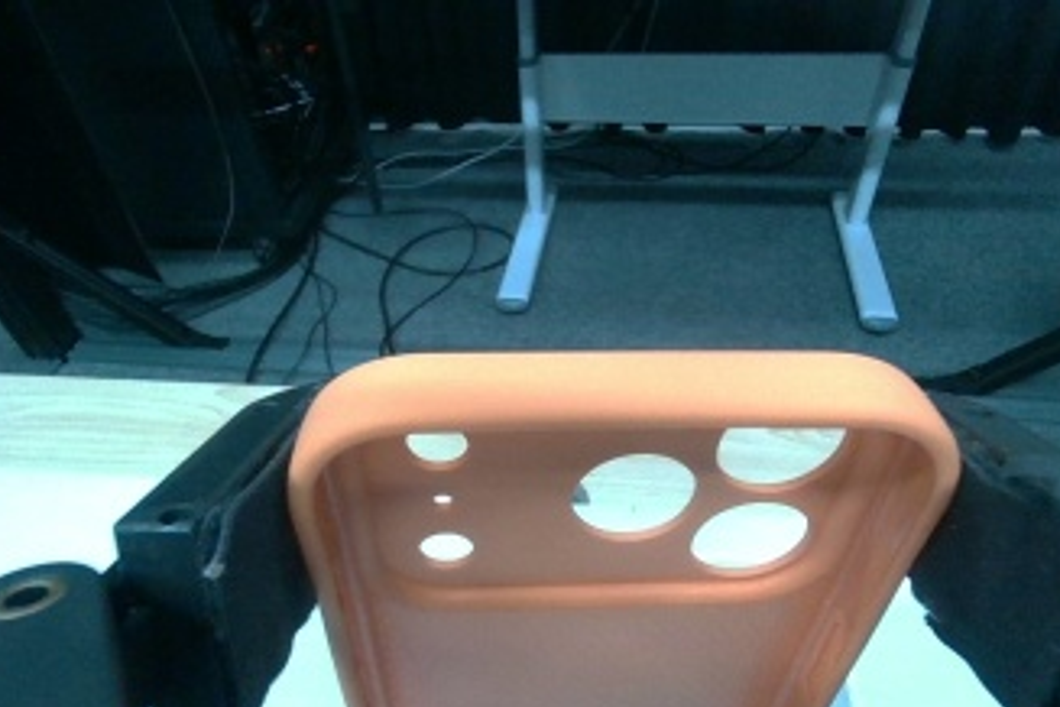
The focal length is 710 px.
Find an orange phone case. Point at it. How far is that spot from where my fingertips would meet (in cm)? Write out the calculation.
Where the fingertips would meet: at (592, 428), depth ≈ 11.2 cm
Orange phone case: at (559, 650), depth ≈ 9.9 cm
Forward = object depth − fingertip depth = 9.9 − 11.2 = -1.3 cm
Right of the fingertips ≈ -0.6 cm
Down from the fingertips ≈ 3.0 cm
Distance = √(forward² + right² + down²) = √((-1.3)² + (-0.6)² + 3.0²) = 3.3 cm
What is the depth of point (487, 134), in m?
2.086
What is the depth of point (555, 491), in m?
0.085
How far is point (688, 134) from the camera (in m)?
2.026
